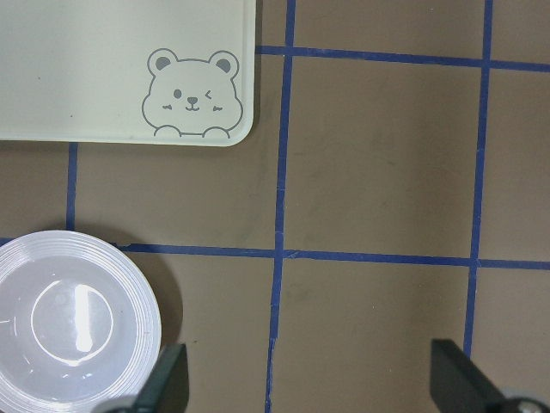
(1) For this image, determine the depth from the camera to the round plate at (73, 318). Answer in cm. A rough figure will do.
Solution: 47 cm
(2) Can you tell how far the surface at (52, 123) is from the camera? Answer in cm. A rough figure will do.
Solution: 46 cm
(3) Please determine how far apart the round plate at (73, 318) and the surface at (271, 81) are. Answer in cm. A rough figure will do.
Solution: 36 cm
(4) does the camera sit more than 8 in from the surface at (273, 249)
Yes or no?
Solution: yes
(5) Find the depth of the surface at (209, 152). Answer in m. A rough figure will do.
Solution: 0.47 m
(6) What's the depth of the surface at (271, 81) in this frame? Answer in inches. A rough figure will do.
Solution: 18 in
